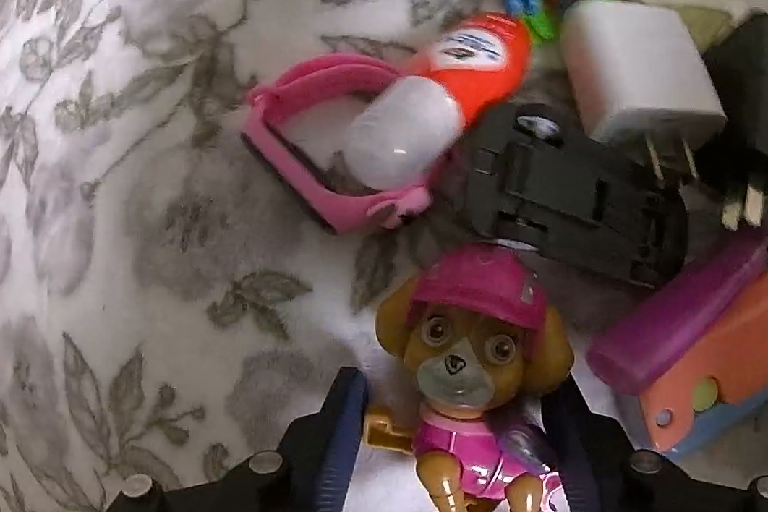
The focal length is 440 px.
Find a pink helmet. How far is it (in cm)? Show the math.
Location: (481, 278)
Edges: (421, 276), (546, 304)
Apparent span = √((546 − 421)² + (304 − 276)²) = 128 px
Actual span ≈ 2.8 cm
Distance from the camera = focal length × actual span ÷ apparent span = 440 × 2.8 ÷ 128 = 9.6 cm
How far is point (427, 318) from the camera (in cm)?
9.7
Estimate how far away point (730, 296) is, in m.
0.091
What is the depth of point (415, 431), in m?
0.099
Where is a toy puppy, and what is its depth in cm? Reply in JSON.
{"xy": [478, 334], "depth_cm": 9.5}
